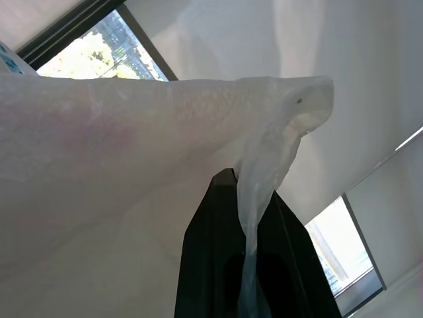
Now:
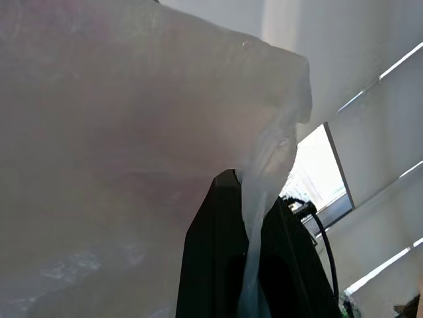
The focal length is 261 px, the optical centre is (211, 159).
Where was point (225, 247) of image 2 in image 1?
on the gripper
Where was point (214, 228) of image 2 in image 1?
on the gripper
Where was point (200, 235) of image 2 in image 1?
on the gripper
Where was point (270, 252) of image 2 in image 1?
on the gripper
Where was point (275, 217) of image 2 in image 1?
on the gripper
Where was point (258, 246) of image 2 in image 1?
on the gripper
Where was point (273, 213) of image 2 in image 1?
on the gripper
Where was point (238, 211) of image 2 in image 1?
on the gripper
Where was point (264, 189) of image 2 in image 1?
on the gripper
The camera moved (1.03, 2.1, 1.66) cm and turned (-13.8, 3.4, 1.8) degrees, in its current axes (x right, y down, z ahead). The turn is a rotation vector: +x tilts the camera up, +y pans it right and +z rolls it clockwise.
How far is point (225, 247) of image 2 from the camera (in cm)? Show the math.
Same point in image 1: it moves with the camera, so can't triangulate
Estimated depth ≈ 6.2 cm
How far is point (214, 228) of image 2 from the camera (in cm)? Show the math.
Same point in image 1: it moves with the camera, so can't triangulate
Estimated depth ≈ 6.5 cm
